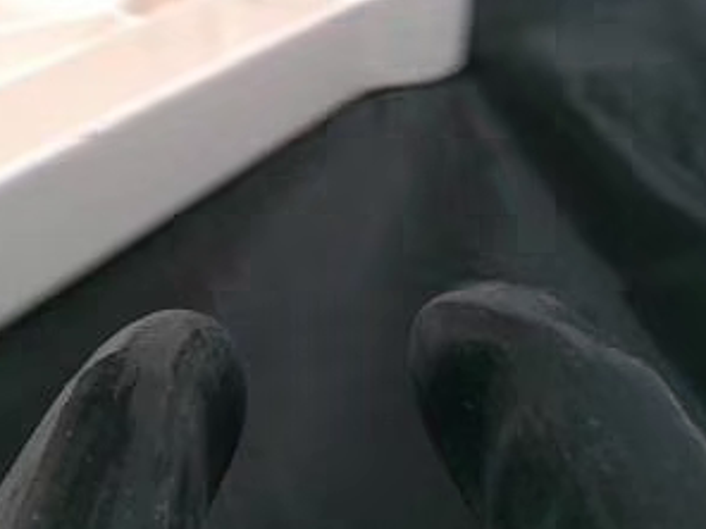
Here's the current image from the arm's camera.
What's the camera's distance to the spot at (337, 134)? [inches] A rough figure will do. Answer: about 11 inches
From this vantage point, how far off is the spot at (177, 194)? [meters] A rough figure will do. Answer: about 0.23 meters
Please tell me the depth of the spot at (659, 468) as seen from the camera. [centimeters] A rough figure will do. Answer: about 7 centimeters
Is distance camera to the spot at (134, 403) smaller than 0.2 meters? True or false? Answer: true
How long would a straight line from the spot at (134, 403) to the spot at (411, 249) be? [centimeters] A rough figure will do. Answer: about 15 centimeters
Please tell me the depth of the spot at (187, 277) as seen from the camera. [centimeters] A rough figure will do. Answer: about 21 centimeters
